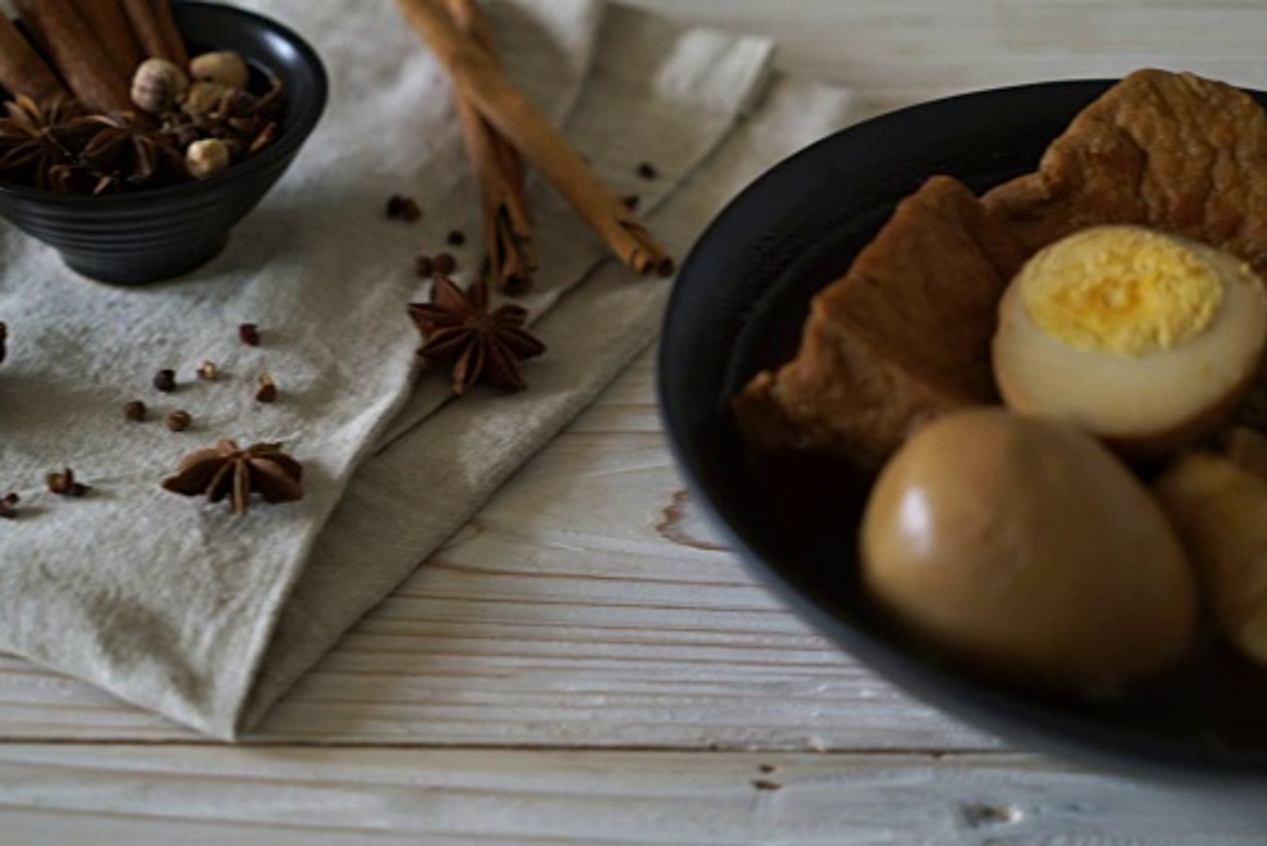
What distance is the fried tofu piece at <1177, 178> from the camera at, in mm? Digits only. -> 439
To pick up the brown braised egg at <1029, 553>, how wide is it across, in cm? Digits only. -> 3.9
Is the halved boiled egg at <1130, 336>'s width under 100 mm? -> Yes.
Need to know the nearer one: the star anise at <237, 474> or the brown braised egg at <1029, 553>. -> brown braised egg
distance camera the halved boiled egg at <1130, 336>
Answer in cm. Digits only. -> 40.2
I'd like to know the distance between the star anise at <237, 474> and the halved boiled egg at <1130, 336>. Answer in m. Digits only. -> 0.159
